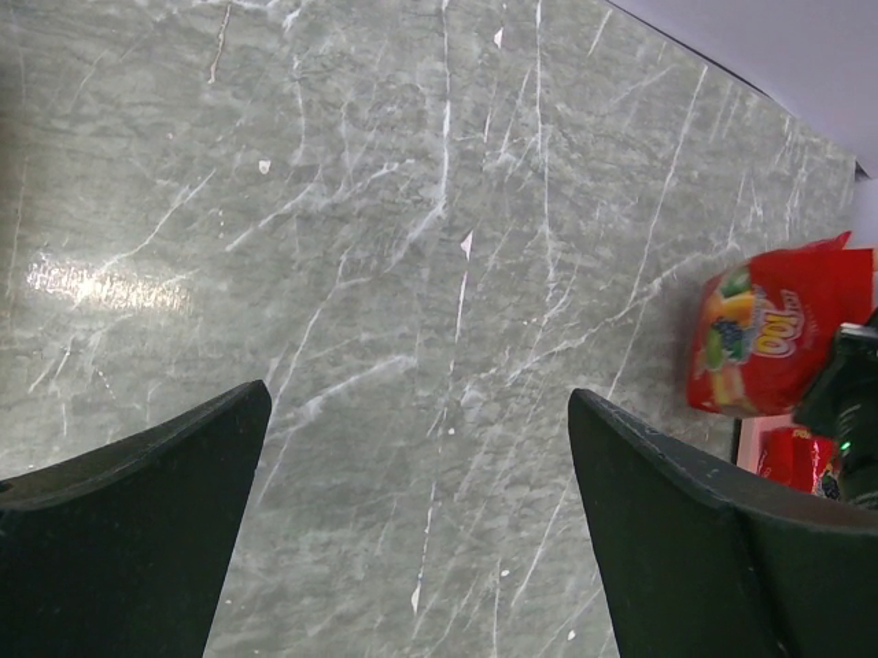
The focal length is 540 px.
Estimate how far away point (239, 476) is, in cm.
13.0
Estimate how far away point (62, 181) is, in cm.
33.9
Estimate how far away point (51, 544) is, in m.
0.067
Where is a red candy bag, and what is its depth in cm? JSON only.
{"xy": [773, 314], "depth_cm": 44.2}
